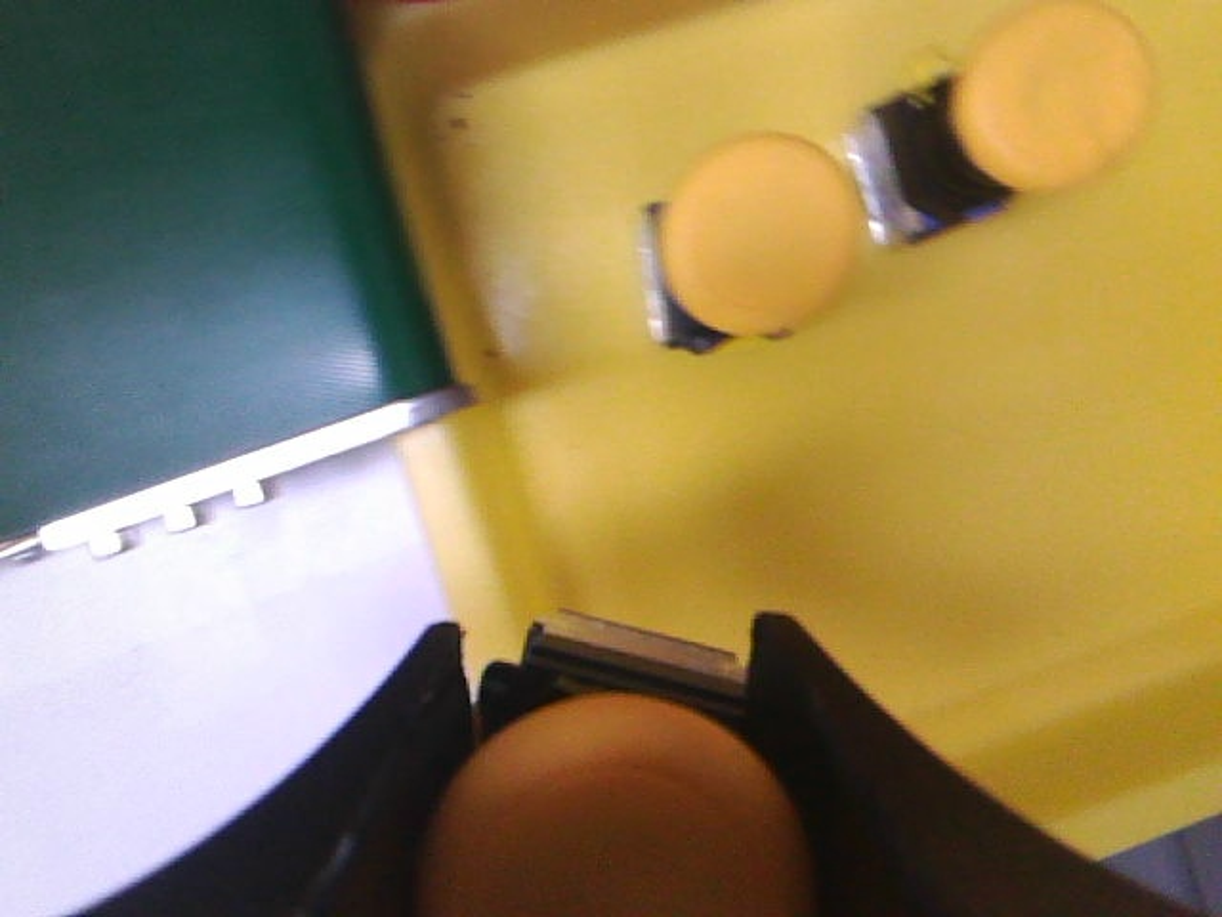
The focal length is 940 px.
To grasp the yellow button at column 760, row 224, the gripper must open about 4cm.
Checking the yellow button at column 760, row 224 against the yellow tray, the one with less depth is the yellow button.
